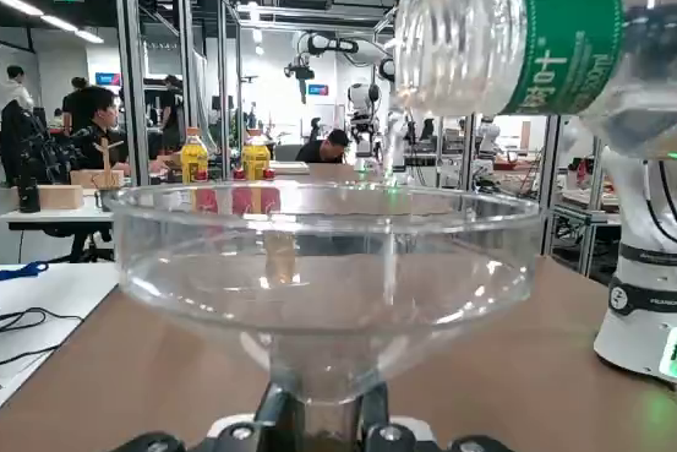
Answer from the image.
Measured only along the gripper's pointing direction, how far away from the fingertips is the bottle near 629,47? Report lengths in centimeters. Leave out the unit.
7.2

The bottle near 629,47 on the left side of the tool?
No.

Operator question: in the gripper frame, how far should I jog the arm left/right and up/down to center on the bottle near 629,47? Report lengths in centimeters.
right: 12.9; up: 12.9

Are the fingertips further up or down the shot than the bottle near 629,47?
Down.

